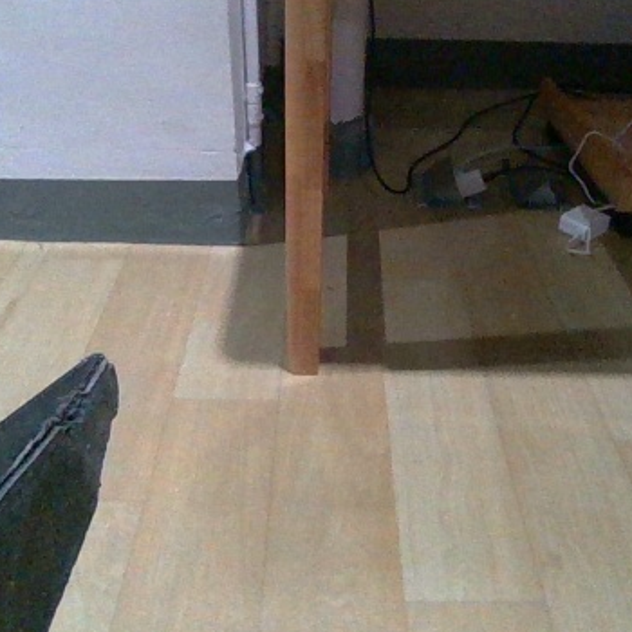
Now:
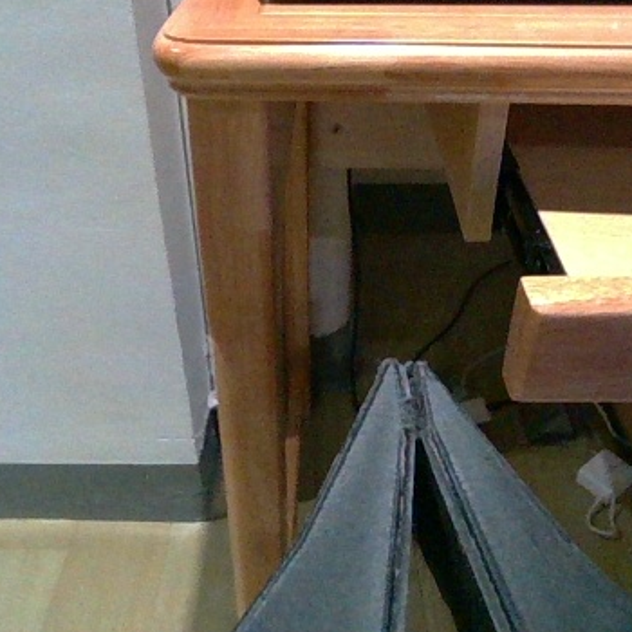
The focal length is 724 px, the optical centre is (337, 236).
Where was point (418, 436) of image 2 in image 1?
on the gripper
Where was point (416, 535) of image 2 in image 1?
on the gripper
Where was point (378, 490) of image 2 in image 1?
on the gripper
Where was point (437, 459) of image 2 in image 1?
on the gripper
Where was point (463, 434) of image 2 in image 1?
on the gripper
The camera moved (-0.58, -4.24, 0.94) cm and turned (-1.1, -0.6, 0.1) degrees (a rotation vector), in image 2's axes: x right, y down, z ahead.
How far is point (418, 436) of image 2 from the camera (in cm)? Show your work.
Match in image 1: it moves with the camera, so can't triangulate
Depth ~ 8.2 cm
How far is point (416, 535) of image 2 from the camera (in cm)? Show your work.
Match in image 1: it moves with the camera, so can't triangulate
Depth ~ 8.4 cm
